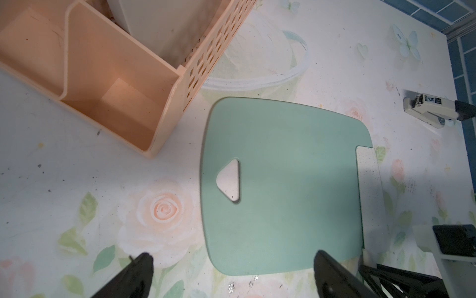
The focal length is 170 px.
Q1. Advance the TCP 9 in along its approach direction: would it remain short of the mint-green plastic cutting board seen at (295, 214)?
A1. no

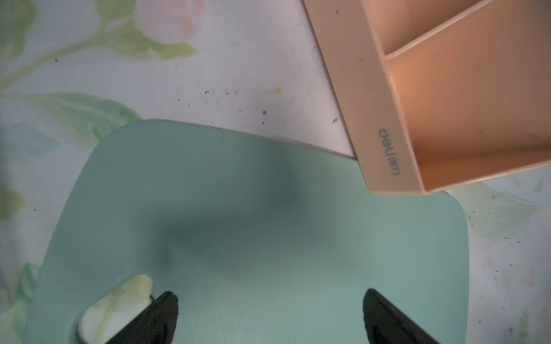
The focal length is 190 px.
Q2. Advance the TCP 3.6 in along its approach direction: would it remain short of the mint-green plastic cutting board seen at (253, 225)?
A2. no

